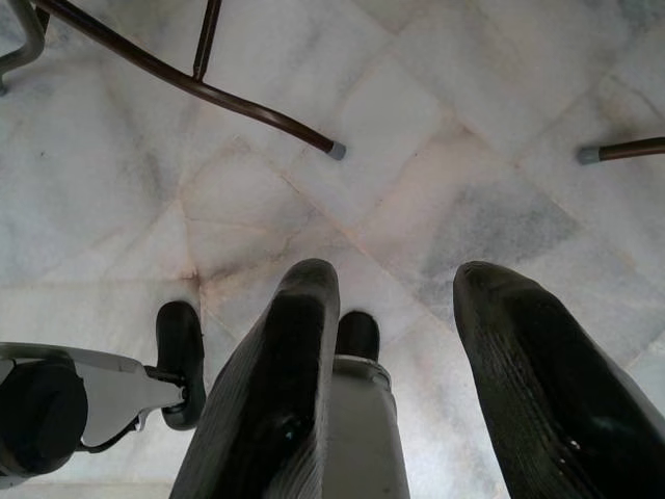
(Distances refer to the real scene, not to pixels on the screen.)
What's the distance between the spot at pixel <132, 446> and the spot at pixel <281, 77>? roughly 25.2 in
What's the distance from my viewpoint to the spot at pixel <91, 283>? roughly 27.4 in
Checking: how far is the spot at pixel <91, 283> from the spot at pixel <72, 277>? roughly 1.5 in
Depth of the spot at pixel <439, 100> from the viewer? roughly 26.2 in
